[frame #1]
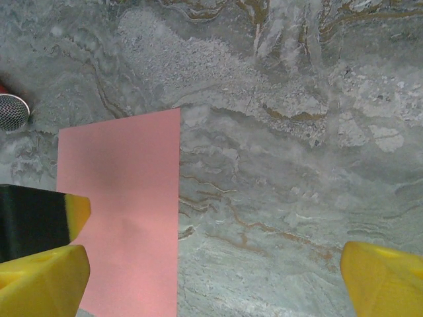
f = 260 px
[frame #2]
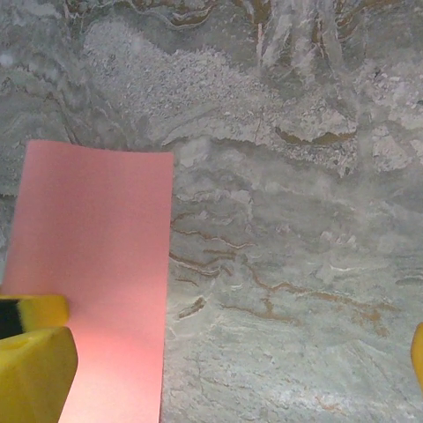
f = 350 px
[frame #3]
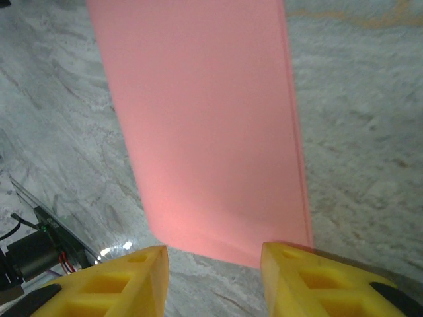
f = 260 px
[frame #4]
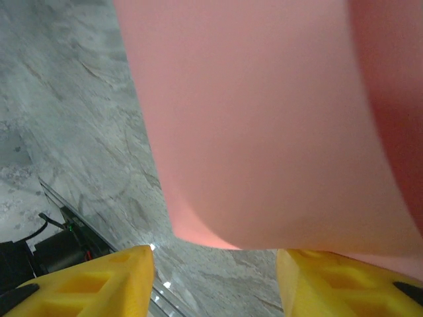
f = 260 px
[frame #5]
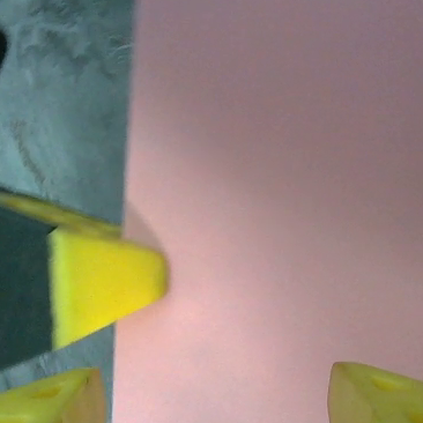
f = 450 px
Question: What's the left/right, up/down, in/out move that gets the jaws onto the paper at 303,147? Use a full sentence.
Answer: To touch the paper at 303,147, the robot must shift its gripper 2.7cm right, 3.3cm up and 6.2cm forward.

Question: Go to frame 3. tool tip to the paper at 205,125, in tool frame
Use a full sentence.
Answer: Measured from the fingertips in the gripper frame, the paper at 205,125 lies 0.4cm left, 4.0cm up and 2.9cm forward.

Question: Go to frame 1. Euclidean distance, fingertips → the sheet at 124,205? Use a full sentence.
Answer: From the end effector fingertips to the sheet at 124,205 it is 16.9cm.

